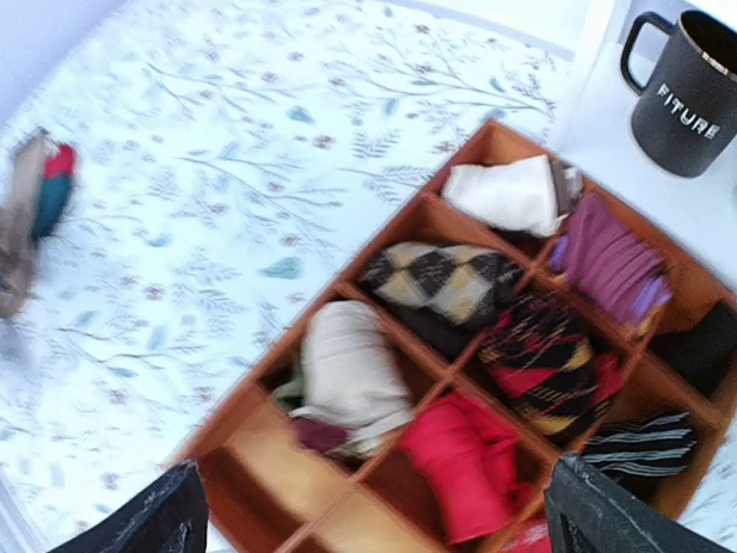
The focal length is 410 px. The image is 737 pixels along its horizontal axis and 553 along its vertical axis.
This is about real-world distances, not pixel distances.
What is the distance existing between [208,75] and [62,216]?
23.9cm

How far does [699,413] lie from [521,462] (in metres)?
0.122

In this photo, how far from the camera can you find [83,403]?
11.47 inches

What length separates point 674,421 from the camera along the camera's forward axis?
0.634 feet

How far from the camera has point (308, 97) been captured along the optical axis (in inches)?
14.92

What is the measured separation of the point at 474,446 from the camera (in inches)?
7.98

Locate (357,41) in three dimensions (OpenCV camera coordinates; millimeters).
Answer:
(-12, -264, 405)

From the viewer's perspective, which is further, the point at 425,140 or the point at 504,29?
the point at 504,29

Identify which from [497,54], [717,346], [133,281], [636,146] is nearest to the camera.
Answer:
[717,346]

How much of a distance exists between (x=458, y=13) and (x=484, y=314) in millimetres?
385

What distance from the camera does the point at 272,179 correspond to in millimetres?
345

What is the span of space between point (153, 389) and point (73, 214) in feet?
0.794

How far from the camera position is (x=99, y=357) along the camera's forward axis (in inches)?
12.02

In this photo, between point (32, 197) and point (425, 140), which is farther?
point (32, 197)

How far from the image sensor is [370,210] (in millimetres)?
320

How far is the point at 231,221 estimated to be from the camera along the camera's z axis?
0.335 m

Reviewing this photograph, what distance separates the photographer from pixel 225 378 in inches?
11.23

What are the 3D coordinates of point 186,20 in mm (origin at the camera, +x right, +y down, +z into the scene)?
(-274, -384, 489)

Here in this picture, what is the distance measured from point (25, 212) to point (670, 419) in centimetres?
64.5

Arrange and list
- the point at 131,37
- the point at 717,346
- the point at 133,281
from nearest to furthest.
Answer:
1. the point at 717,346
2. the point at 133,281
3. the point at 131,37

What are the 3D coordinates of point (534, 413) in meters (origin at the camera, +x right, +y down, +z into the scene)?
(0.093, 0.077, 0.208)

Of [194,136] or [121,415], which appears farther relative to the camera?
[194,136]

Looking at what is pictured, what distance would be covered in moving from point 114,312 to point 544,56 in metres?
0.500
